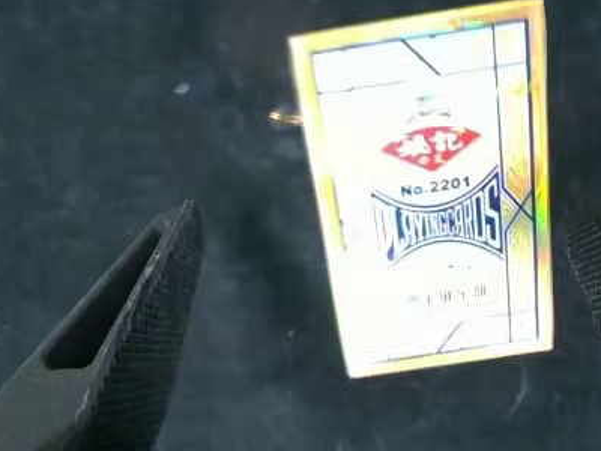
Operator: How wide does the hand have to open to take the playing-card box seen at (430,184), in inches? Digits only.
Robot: 2.4
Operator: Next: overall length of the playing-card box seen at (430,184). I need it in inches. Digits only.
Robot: 3.8
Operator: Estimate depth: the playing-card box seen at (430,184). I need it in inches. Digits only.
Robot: 5.0
